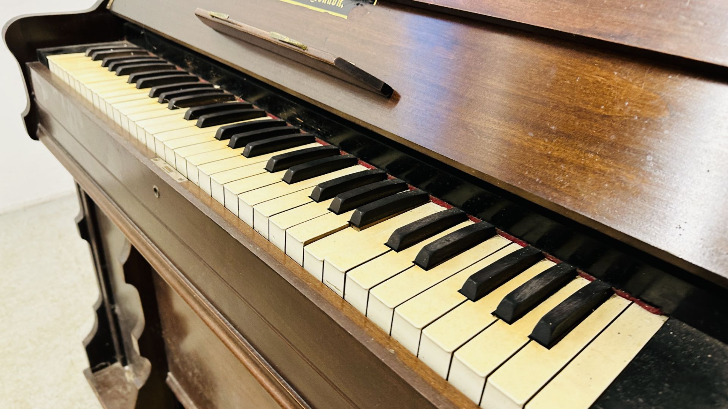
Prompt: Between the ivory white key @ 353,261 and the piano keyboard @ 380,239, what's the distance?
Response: 4 centimetres

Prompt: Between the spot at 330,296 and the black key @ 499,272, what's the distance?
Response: 14 centimetres

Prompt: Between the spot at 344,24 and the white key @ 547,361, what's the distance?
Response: 46 centimetres

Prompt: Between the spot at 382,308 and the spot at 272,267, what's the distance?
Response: 13 centimetres

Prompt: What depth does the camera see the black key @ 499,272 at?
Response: 53 centimetres

